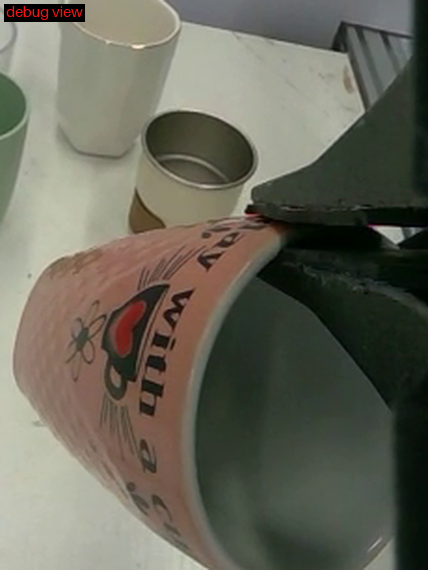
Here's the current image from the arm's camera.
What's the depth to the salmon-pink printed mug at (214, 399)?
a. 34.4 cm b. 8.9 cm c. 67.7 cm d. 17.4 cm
d
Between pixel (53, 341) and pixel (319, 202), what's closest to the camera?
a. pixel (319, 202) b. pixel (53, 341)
a
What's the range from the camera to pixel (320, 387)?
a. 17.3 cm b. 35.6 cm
a
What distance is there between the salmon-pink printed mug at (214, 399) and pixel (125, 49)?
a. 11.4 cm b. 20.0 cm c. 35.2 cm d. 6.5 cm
c
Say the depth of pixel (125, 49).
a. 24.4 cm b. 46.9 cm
b
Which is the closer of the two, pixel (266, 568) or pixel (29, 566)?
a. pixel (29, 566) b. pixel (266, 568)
b
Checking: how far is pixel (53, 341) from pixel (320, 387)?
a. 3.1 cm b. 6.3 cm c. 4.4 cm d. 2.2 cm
b
